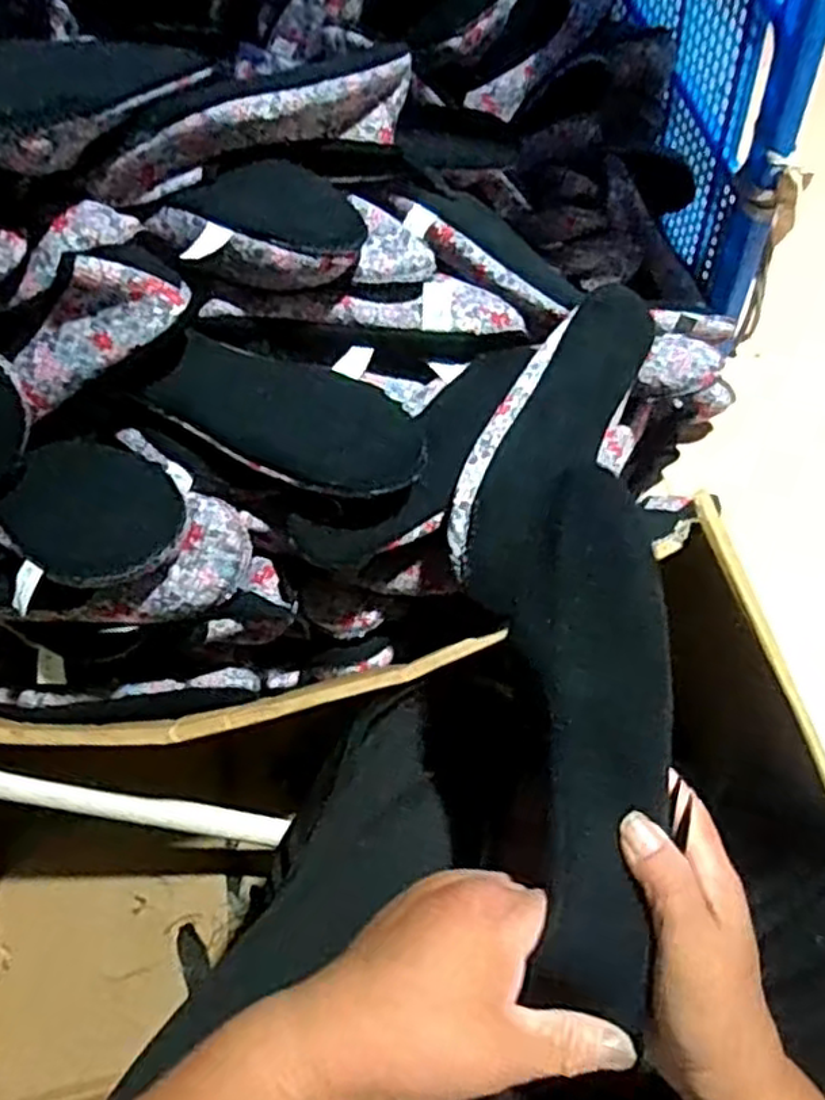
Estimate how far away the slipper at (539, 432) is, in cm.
61.6
